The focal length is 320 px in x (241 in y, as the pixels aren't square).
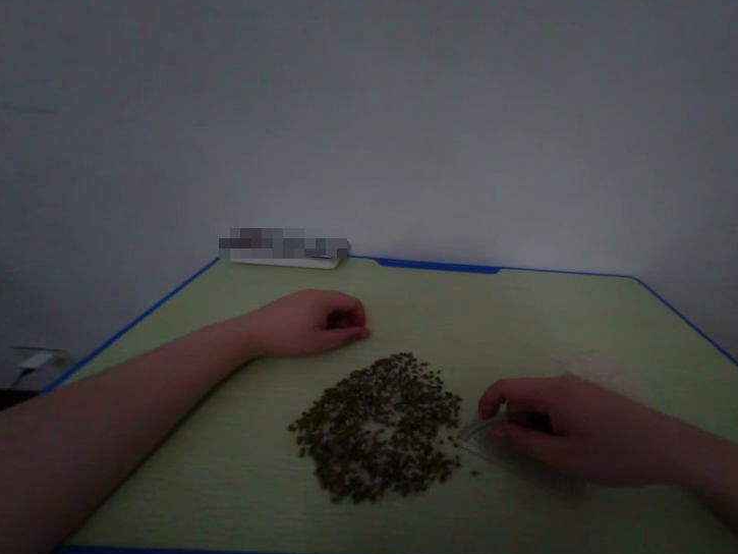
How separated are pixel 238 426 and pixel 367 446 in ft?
0.318

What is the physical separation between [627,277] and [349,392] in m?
0.487

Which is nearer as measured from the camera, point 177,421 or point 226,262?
point 177,421

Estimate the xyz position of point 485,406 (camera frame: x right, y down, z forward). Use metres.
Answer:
(0.086, 0.128, 0.217)

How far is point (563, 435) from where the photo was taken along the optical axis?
17.5 cm

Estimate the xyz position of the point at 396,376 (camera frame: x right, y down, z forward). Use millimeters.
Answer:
(24, 117, 274)

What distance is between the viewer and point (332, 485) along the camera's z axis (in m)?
0.191

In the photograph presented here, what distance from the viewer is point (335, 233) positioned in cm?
53.0

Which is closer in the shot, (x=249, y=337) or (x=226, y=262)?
(x=249, y=337)

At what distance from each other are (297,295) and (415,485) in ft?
0.742

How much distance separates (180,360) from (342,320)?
0.148 meters

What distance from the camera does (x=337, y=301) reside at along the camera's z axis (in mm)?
317

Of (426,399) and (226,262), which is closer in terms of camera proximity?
(426,399)

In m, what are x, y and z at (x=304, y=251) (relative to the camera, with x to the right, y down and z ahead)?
(-0.089, -0.047, 0.490)

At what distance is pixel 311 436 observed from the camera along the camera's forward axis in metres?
0.225

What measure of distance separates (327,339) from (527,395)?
0.185 metres

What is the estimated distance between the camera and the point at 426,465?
0.655 feet

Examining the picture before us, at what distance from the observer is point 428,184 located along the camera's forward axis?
20.29 inches

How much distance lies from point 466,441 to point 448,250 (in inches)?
14.54

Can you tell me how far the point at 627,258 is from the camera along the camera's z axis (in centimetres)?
46.0

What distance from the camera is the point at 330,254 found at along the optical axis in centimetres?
50.3
